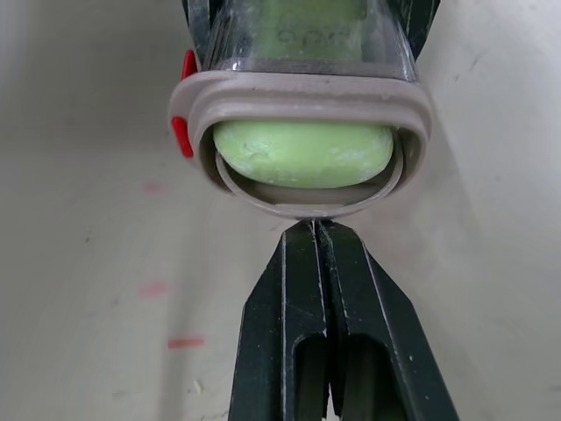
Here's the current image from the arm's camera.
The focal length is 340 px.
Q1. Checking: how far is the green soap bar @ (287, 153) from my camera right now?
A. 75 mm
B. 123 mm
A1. A.

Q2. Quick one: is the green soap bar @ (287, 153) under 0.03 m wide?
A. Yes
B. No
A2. A.

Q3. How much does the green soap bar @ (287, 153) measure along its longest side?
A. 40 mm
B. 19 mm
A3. A.

